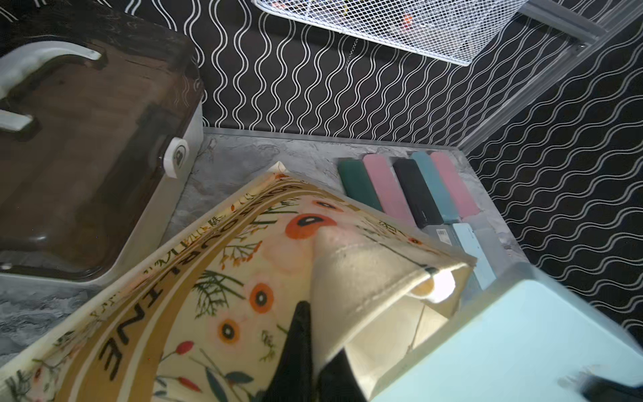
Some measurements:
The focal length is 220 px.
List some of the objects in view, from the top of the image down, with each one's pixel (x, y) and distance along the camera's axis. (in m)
1. white wire mesh basket: [454, 31], 0.350 m
2. brown transparent storage box: [76, 182], 0.204 m
3. dark green case: [357, 185], 0.586 m
4. pink case: [393, 200], 0.602 m
5. pink case: [465, 204], 0.673 m
6. blue case: [446, 207], 0.639 m
7. black case: [424, 209], 0.608 m

